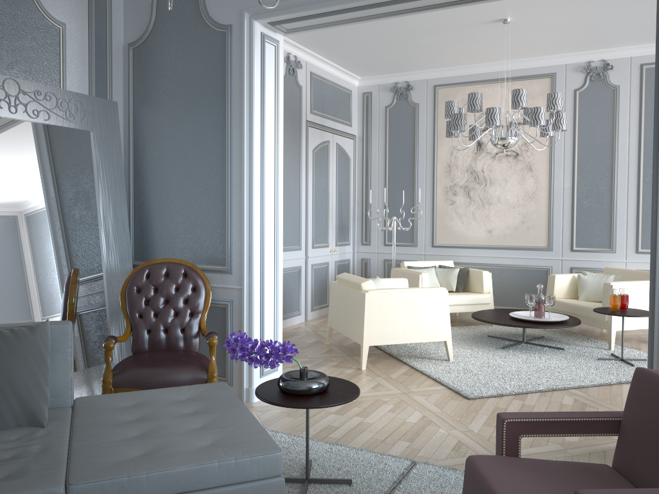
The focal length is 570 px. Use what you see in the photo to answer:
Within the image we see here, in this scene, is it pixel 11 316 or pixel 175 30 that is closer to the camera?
pixel 11 316

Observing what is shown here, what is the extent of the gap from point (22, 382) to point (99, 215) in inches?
65.1

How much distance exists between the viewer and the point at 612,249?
5679 millimetres

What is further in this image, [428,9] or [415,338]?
[415,338]

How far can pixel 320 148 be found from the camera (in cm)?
613

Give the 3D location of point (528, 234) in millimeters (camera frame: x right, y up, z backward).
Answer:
(2105, 27, -6050)

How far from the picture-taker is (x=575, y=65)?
19.0 ft

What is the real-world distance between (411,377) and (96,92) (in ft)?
8.93

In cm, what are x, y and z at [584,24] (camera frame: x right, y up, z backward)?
(218, 182, -488)

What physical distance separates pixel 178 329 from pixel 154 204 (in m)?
0.87

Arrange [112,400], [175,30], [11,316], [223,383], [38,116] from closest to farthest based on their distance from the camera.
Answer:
[112,400] → [223,383] → [11,316] → [38,116] → [175,30]

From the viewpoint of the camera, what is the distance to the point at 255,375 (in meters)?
3.32

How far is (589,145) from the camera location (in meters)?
5.76

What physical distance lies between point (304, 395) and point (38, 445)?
0.90 meters

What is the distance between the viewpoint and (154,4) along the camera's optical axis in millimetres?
3547

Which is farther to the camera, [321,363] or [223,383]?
[321,363]

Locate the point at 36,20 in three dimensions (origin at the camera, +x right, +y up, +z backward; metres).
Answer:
(-1.61, 1.19, -3.13)

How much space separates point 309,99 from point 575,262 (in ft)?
10.5

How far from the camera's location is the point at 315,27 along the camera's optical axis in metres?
3.31

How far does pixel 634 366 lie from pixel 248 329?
2.83 meters

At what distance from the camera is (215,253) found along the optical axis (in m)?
3.39

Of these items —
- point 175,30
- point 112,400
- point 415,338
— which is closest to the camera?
point 112,400

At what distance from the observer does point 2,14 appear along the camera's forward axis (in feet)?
9.73
